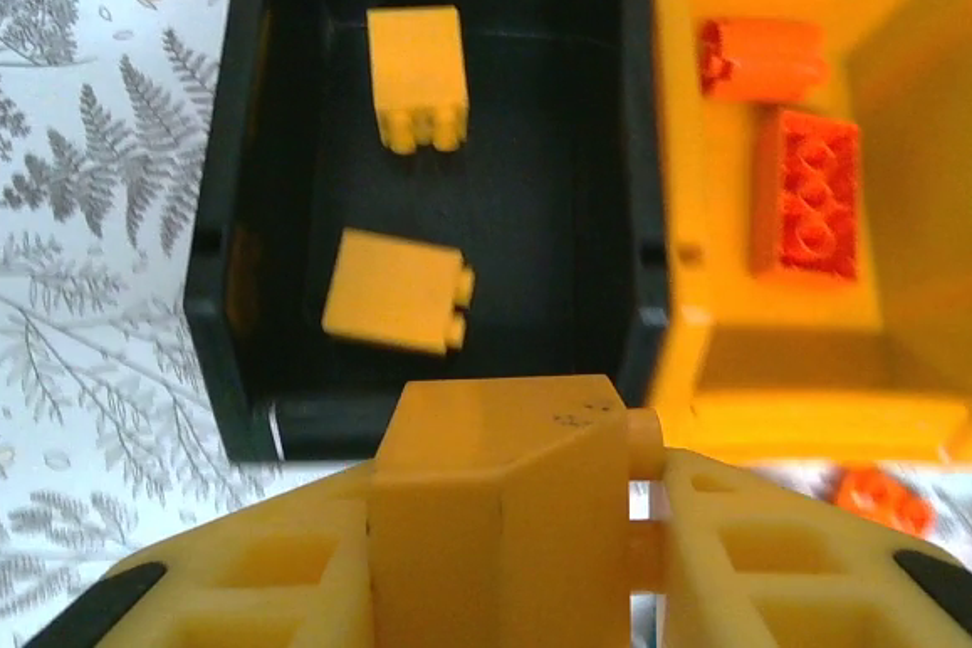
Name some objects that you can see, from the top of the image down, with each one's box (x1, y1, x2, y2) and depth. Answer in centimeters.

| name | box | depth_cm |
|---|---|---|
| red toy block | [700, 18, 829, 102] | 24.5 |
| red toy block | [752, 109, 860, 280] | 24.3 |
| red toy block | [833, 468, 935, 537] | 22.6 |

